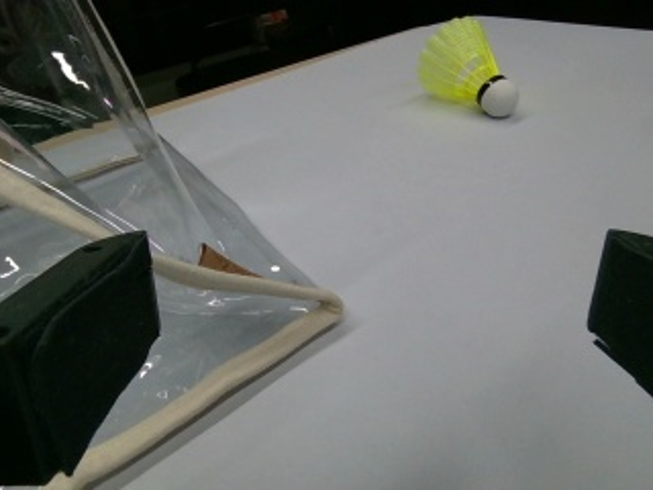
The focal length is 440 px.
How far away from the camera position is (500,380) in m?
0.145

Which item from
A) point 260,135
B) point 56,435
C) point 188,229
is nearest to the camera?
point 56,435

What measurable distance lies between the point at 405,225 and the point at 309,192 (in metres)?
0.066

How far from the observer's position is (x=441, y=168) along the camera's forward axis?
27.0cm

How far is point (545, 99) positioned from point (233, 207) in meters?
0.265

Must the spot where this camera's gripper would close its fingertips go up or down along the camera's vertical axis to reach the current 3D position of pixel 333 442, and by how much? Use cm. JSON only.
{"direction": "down", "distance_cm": 5.4}

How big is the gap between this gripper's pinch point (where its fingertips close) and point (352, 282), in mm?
82

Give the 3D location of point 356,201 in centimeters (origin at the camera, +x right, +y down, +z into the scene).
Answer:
(1.7, -2.5, 24.9)

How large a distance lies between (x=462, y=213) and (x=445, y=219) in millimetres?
11

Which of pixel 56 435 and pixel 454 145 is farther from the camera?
pixel 454 145

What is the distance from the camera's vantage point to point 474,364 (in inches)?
5.96

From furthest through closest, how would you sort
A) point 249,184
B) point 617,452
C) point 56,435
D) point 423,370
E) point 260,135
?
point 260,135, point 249,184, point 423,370, point 617,452, point 56,435

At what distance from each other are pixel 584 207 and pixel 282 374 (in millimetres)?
174

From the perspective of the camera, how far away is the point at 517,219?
21.8 centimetres

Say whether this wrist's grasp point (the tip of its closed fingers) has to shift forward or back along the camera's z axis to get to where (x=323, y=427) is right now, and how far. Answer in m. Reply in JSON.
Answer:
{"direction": "forward", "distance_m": 0.026}

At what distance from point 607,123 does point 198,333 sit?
0.299 meters

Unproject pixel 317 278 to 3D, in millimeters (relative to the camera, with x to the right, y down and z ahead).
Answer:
(-4, 15, 197)

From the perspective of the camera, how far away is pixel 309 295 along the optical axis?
170mm

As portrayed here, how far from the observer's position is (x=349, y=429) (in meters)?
0.137

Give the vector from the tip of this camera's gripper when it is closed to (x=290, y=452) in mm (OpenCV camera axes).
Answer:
(-25, 56, 21)

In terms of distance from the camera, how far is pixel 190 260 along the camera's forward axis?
0.218 metres

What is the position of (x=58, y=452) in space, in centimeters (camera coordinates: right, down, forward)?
(-3.8, 2.9, 6.3)

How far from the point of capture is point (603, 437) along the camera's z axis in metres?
0.126

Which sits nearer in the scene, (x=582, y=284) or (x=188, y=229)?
(x=582, y=284)

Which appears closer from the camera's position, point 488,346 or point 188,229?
point 488,346

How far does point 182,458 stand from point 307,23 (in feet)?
5.007

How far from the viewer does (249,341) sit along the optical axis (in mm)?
170
